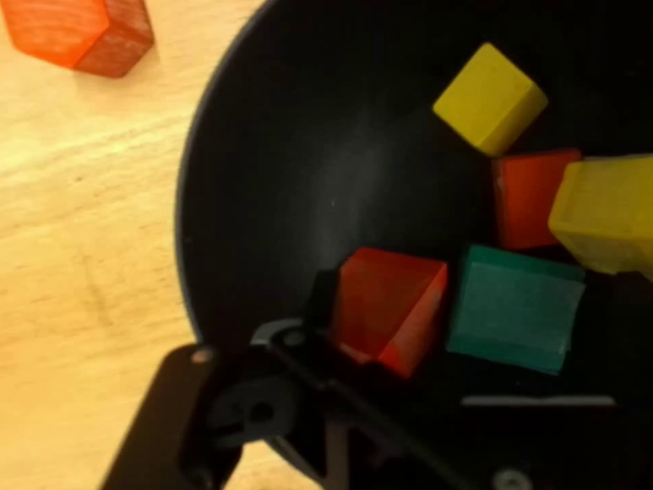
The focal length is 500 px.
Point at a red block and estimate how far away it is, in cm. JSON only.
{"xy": [389, 306], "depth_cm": 16.2}
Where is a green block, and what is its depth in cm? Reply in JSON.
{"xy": [517, 310], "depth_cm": 17.2}
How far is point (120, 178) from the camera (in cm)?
20.3
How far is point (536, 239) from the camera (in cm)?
17.8
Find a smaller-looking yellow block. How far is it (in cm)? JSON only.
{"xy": [488, 98], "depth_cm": 16.7}
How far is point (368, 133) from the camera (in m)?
0.19
